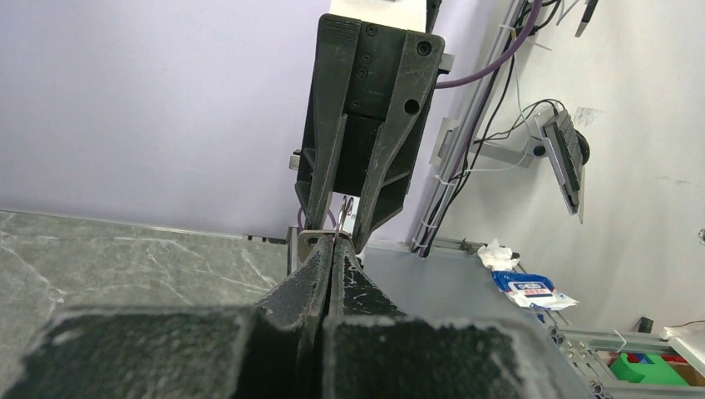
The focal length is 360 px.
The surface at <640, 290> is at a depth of one hundred thirty-five centimetres.
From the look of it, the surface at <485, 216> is one hundred four centimetres from the camera.
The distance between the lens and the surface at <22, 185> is sixty-six centimetres.
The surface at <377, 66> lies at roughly twenty centimetres from the camera.
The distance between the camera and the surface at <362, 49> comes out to twenty centimetres.
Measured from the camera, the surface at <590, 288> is one hundred twenty-nine centimetres away.
